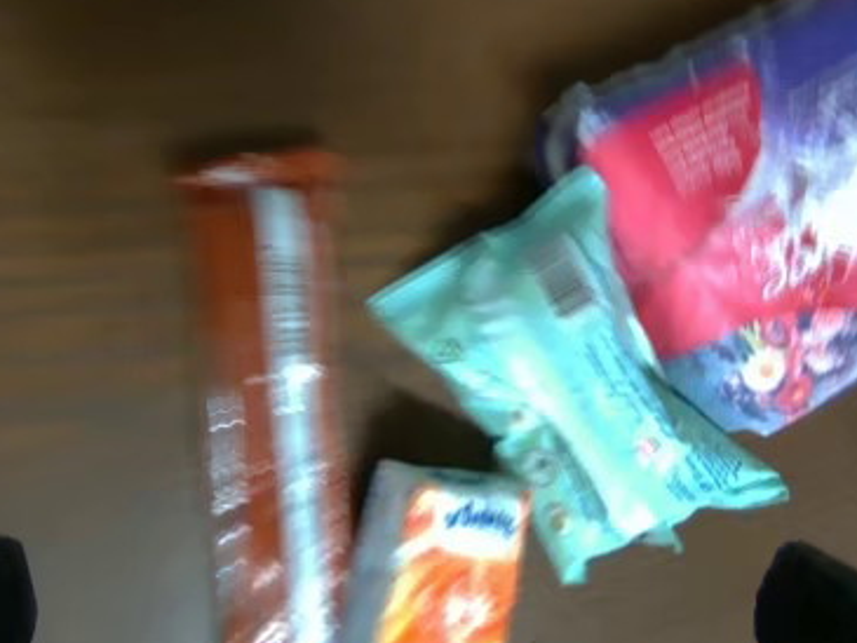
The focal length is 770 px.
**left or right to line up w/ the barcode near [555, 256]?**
Right.

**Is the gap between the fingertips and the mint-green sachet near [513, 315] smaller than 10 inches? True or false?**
True.

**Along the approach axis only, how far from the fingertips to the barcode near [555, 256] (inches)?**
5.9 inches.

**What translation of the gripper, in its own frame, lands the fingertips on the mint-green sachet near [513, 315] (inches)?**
Right by 1.5 inches, down by 1.3 inches, forward by 5.6 inches.

